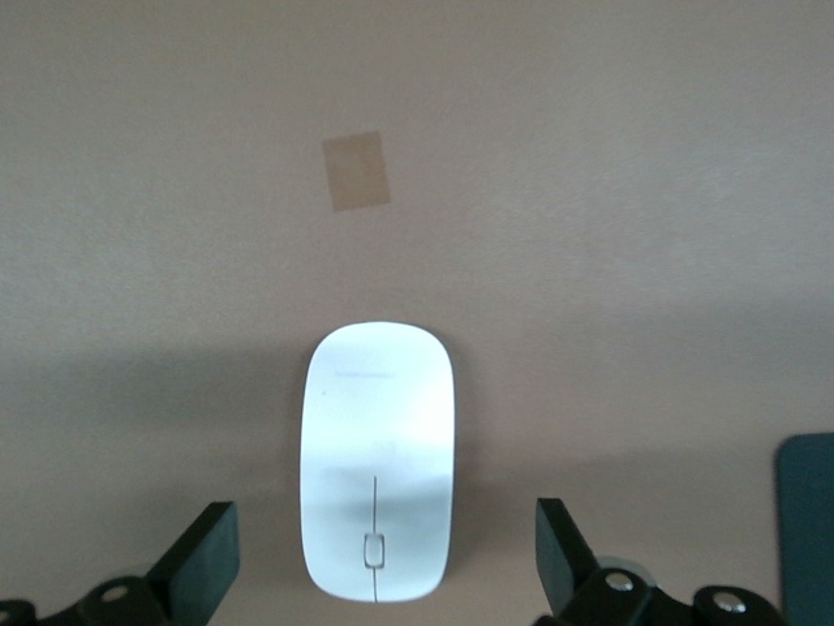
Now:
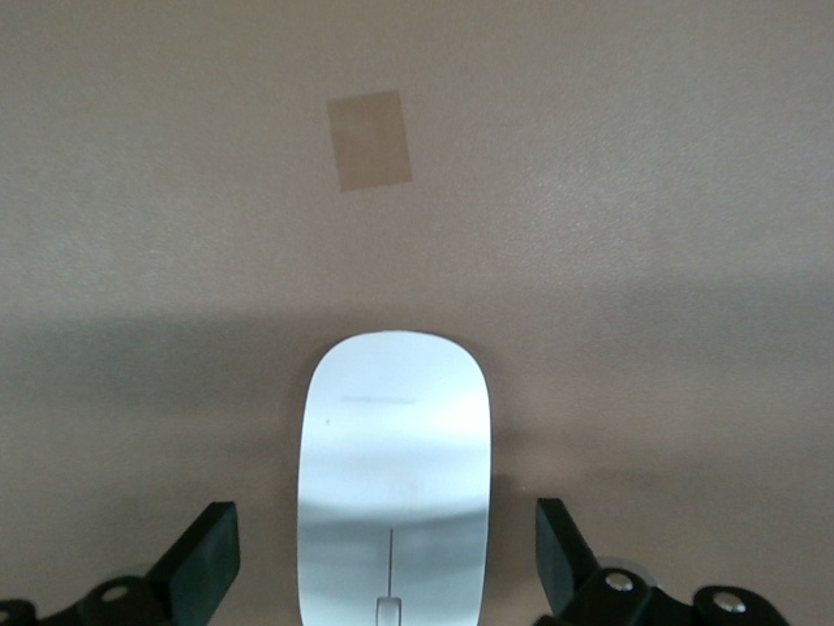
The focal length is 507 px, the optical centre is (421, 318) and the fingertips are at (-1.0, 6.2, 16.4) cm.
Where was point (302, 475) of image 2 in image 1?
[305, 436]
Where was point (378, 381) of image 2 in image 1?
[364, 360]
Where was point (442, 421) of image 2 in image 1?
[415, 393]
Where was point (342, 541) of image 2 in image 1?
[336, 490]
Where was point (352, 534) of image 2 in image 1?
[345, 484]
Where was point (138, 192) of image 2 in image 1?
[172, 214]
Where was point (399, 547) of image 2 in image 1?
[382, 494]
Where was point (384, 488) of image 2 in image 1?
[369, 444]
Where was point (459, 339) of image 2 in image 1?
[429, 328]
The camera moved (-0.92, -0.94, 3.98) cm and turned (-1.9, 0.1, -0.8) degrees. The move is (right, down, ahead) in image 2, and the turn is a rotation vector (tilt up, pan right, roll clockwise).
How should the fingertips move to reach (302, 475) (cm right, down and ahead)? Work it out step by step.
Same point in image 1: (305, 436)
Lens distortion: small
Without the rotation = (305, 436) rotated by (1.9, -0.1, 0.8) degrees = (303, 417)
Parallax in y = 417 - 475 = -58 px
Pixels from centre = 417 - 318 = 99 px
Depth = (focal length * move down - pixels from centre * move ahead) / parallax = (507 * (-0.94) - 99 * 3.98) / (-58) = (-476.58 - 394.02) / (-58) = -870.6 / (-58) = 15.0 cm
Right of the camera = (x - centre x) * depth / focal length = (302 - 421) * 15.0 / 507 = -3.5 cm
Down from the camera = (y - centre y) * depth / focal length = (475 - 318) * 15.0 / 507 = 4.6 cm
From the fingertips = (right, down, depth) - fingertips = (-3.5, 4.6, 15.0) - (-1.0, 6.2, 16.4) = (-2.5, -1.6, -1.4) cm
Would closing now pinch that exact spot? maybe
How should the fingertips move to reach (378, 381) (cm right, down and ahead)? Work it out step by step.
Same point in image 1: (364, 360)
Lens distortion: small
Without the rotation = (364, 360) rotated by (1.9, -0.1, 0.8) degrees = (363, 342)
Parallax in y = 342 - 381 = -39 px
Pixels from centre = 342 - 318 = 24 px
Depth = (focal length * move down - pixels from centre * move ahead) / parallax = (507 * (-0.94) - 24 * 3.98) / (-39) = (-476.58 - 95.52) / (-39) = -572.1 / (-39) = 14.7 cm
Right of the camera = (x - centre x) * depth / focal length = (378 - 421) * 14.7 / 507 = -1.2 cm
Down from the camera = (y - centre y) * depth / focal length = (381 - 318) * 14.7 / 507 = 1.8 cm
From the fingertips = (right, down, depth) - fingertips = (-1.2, 1.8, 14.7) - (-1.0, 6.2, 16.4) = (-0.2, -4.4, -1.7) cm
Would closing now pinch that exact spot? no
